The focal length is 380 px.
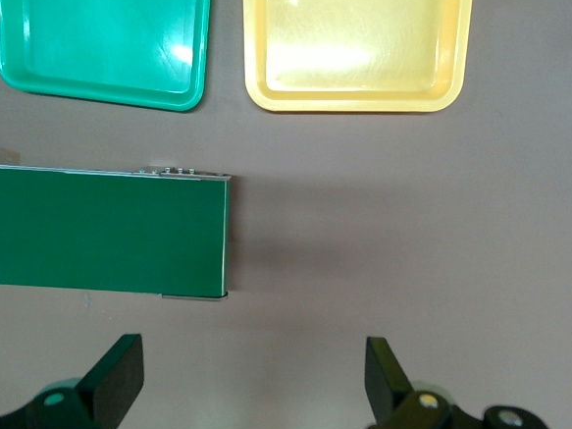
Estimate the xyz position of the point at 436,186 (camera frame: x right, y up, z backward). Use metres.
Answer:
(0.203, 0.039, -0.514)

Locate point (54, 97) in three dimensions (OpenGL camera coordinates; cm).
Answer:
(-30.1, 15.2, -48.4)

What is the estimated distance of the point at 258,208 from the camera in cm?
52.1

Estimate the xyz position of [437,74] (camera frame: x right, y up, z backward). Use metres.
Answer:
(0.191, 0.178, -0.476)

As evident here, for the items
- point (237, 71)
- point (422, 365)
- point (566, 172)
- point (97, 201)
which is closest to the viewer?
point (97, 201)

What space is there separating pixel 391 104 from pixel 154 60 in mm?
302

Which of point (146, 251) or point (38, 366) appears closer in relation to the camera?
point (146, 251)

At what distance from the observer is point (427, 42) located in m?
0.468

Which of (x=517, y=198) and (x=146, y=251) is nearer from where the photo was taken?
(x=146, y=251)

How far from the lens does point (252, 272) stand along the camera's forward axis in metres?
0.545

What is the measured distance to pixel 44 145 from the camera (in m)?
0.500

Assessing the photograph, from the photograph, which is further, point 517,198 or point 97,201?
point 517,198

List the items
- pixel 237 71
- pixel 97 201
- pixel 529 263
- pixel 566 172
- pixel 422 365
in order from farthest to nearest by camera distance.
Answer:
pixel 422 365
pixel 529 263
pixel 566 172
pixel 237 71
pixel 97 201

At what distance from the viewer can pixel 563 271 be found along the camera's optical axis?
0.546 metres

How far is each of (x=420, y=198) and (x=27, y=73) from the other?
1.761 ft

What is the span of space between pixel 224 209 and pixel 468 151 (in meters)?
0.329

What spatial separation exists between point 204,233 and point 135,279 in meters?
0.105

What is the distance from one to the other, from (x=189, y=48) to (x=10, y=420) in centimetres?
45.3

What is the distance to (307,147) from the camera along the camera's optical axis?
0.501m

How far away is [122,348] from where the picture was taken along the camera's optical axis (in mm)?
135

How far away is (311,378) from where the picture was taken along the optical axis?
23.24 inches

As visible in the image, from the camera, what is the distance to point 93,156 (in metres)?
0.503

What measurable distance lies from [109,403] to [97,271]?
0.388 meters
